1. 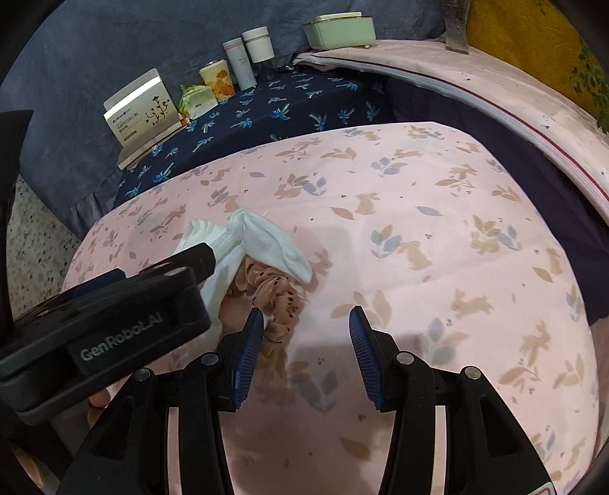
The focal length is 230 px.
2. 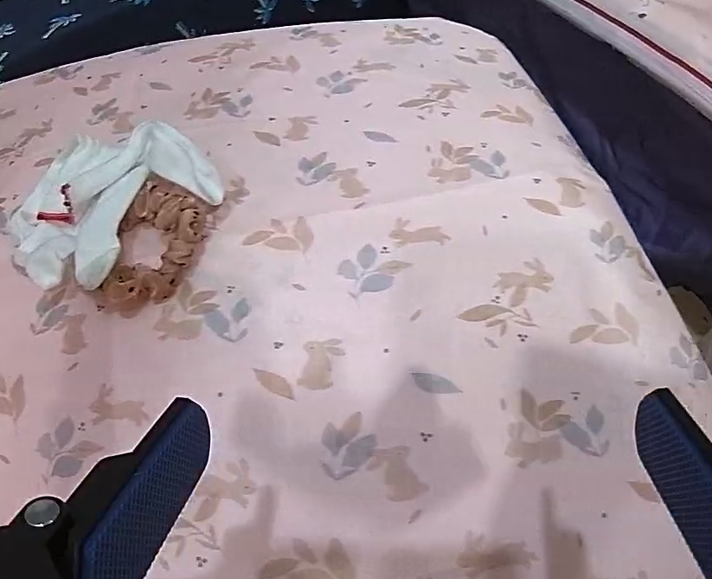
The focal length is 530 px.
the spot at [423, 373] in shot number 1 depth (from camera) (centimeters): 6.6
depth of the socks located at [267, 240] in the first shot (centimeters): 13.4
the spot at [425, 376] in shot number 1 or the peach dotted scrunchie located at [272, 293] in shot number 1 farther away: peach dotted scrunchie located at [272, 293] in shot number 1
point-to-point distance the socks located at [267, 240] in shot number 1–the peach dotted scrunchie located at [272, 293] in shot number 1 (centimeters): 3.0
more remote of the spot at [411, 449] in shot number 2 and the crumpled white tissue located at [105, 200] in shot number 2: crumpled white tissue located at [105, 200] in shot number 2
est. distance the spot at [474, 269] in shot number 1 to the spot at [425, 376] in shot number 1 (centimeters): 9.6
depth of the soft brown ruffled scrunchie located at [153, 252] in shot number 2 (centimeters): 25.6
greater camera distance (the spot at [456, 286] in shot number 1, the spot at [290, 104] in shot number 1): spot at [290, 104] in shot number 1
